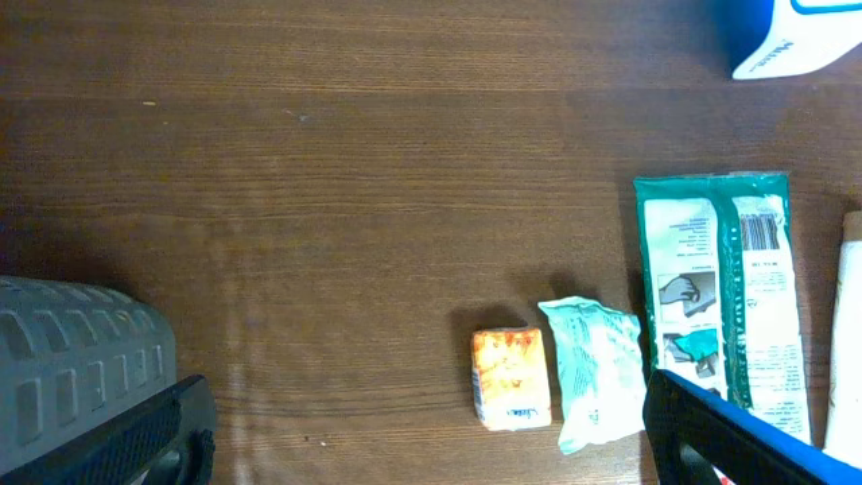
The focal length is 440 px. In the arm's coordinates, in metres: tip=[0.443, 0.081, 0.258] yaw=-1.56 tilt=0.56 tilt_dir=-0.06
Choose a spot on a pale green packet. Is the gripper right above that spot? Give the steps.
Pale green packet: at (714, 217)
Where the gripper would land: (416, 316)
Gap right in the picture ~ 0.248 m
Gap up in the picture ~ 0.084 m
Picture right, in the arm's axes = (cos(yaw), sin(yaw)) = (cos(-1.56), sin(-1.56)) = (0.011, -1.000)
Picture up, in the arm's axes = (-sin(yaw), cos(yaw)) = (1.000, 0.011)
Move = gap right * picture right + gap up * picture up = 0.248 * (0.011, -1.000) + 0.084 * (1.000, 0.011) = (0.087, -0.247) m
New position = tip + move = (0.443, 0.081) + (0.087, -0.247) = (0.530, -0.166) m
Distance to move = sqrt(0.087**2 + (-0.247)**2) = 0.262 m
Lined up (within 0.02 m)? 0.262 >= 0.02, so no
